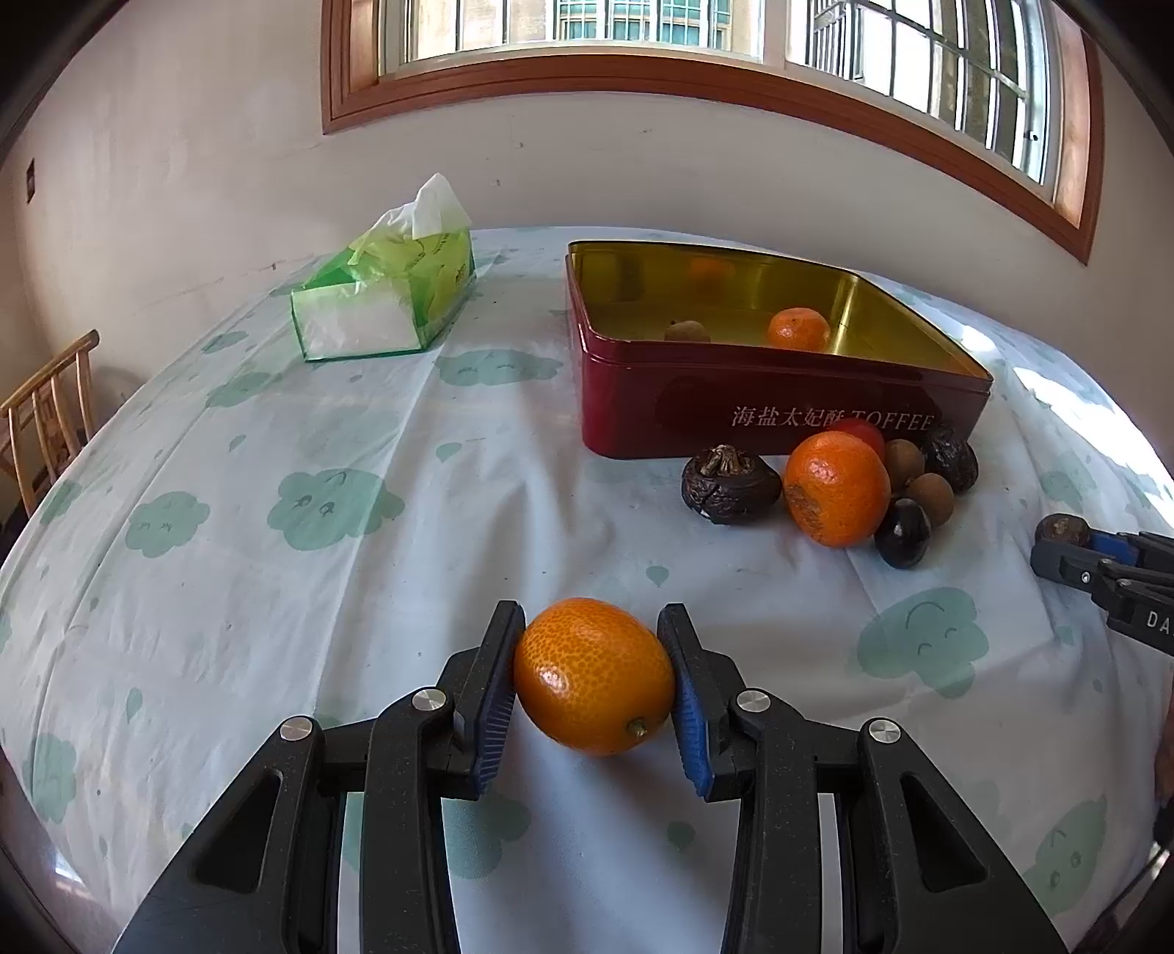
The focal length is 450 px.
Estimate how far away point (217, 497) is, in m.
0.161
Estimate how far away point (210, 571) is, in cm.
13.2
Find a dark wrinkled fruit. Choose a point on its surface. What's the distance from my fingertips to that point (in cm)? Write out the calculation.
Where the fingertips would meet: pixel (589, 615), depth ≈ 13.1 cm
Dark wrinkled fruit: pixel (727, 485), depth ≈ 15.0 cm
Forward = object depth - fingertip depth = 15.0 - 13.1 = 1.9 cm
Right of the fingertips ≈ 4.7 cm
Down from the fingertips ≈ -3.9 cm
Straight-line distance = √(forward² + right² + down²) = √(1.9² + 4.7² + (-3.9)²) = 6.4 cm
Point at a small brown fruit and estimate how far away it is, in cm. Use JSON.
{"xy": [931, 492], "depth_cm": 15.0}
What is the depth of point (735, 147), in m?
0.502
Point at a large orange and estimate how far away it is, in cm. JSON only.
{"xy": [593, 677], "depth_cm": 8.6}
